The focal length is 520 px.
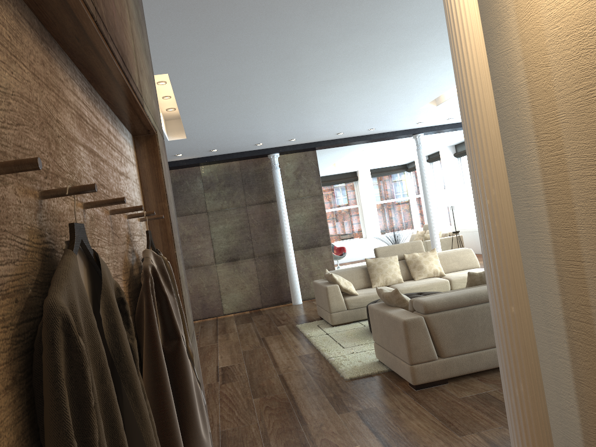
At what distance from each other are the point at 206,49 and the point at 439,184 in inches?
504

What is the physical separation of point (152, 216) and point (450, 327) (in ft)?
9.64

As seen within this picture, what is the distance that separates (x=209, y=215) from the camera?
9885 millimetres

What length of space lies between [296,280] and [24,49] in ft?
29.5

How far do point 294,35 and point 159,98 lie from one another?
9.01 feet

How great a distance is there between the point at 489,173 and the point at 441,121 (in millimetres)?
7780

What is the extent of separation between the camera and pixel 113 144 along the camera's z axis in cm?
176

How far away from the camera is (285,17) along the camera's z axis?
379 cm

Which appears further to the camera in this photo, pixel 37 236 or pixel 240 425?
pixel 240 425

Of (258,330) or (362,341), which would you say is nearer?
(362,341)

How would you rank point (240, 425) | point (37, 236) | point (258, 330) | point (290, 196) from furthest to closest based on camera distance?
point (290, 196)
point (258, 330)
point (240, 425)
point (37, 236)

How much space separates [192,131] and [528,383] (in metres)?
5.75

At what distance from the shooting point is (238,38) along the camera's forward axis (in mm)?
4051

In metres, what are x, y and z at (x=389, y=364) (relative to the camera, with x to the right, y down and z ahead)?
(0.83, 1.29, 4.71)

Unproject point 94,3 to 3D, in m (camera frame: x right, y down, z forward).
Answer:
(-0.46, -0.50, 1.17)

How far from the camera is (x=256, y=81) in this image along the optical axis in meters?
5.26

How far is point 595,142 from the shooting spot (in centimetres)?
214

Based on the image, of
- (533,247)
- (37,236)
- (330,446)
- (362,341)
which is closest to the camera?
(37,236)

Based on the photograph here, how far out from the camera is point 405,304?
15.3 ft

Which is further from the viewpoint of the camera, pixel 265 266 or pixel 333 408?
pixel 265 266

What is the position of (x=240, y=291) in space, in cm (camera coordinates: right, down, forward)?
(-111, 132, 993)

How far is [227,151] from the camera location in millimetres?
9238

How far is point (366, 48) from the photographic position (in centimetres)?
479
